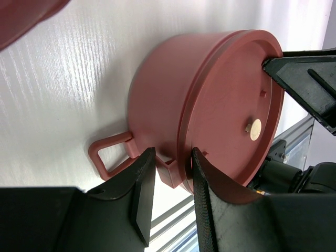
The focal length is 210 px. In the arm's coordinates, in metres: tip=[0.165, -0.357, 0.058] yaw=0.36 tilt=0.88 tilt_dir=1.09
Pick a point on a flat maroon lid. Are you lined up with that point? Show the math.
Flat maroon lid: pixel (231, 105)
Going straight down, the gripper lands at: (135, 134)
Offset right in the picture ≈ 0.058 m
Offset up in the picture ≈ 0.027 m
Picture right, in the arm's axes = (cos(yaw), sin(yaw)) = (cos(0.36), sin(0.36)) = (0.936, 0.352)
Picture up, in the arm's axes = (-sin(yaw), cos(yaw)) = (-0.352, 0.936)
Move = offset right · picture right + offset up · picture up = 0.058 · (0.936, 0.352) + 0.027 · (-0.352, 0.936) = (0.045, 0.046) m
New position = tip + move = (0.165, -0.357) + (0.045, 0.046) = (0.210, -0.311) m
Distance to move = √(0.045² + 0.046²) = 0.064 m
Lined up (within 0.02 m)? 0.064 ≥ 0.02, so no
